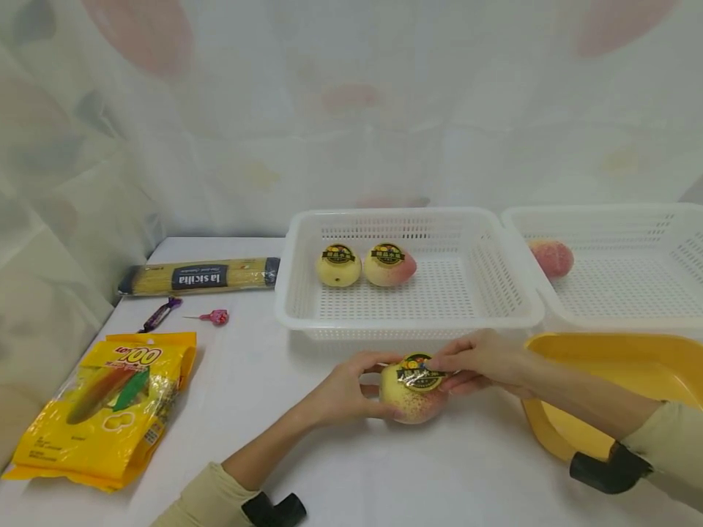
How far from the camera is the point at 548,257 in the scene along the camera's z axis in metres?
0.557

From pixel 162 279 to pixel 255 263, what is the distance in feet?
0.534

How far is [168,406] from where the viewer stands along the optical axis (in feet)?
1.410

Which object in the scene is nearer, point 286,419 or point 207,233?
point 286,419

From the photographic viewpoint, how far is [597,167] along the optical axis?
1.886 ft

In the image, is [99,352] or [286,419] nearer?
[286,419]

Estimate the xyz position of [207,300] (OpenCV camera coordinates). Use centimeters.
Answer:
(-25.4, 7.3, 60.1)

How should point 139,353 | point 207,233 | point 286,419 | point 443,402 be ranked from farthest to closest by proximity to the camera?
point 207,233, point 139,353, point 443,402, point 286,419

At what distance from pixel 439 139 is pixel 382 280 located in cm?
27.2

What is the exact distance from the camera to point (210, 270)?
0.607m

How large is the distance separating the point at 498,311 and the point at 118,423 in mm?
523

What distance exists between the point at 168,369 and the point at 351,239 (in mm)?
369

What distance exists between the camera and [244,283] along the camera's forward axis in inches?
23.57

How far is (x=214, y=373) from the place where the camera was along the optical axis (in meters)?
0.497

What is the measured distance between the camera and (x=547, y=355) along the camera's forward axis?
1.520ft

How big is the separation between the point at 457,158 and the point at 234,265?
436 mm

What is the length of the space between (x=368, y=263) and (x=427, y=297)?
0.123 m

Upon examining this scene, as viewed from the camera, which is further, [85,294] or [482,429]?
[85,294]

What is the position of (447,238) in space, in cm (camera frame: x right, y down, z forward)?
(17.8, -5.2, 64.4)

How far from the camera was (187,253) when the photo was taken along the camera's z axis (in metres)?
1.547

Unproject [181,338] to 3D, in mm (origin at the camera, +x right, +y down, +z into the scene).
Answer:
(-245, 120, 489)

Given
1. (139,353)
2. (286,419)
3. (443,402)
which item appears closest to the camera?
(286,419)

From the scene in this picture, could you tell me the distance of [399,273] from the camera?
22.01 inches
